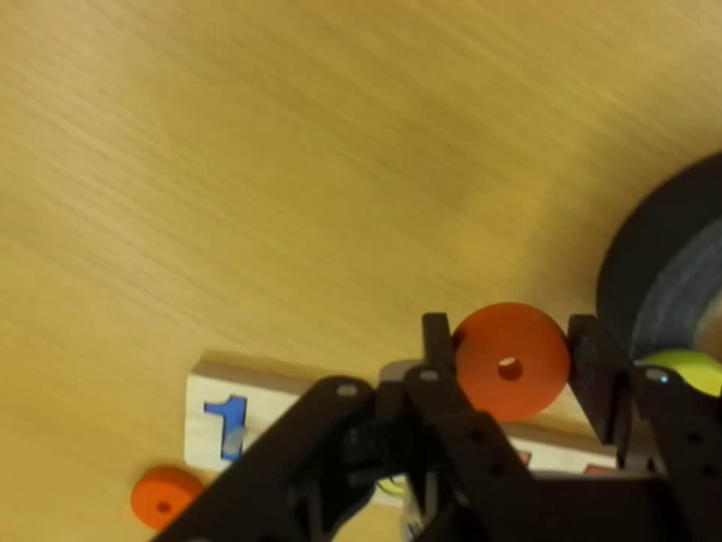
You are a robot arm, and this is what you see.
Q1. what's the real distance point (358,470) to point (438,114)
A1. 13.2cm.

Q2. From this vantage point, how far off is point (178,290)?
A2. 24.7cm.

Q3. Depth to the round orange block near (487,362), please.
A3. 15.5cm.

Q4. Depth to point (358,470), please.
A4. 11.7cm.

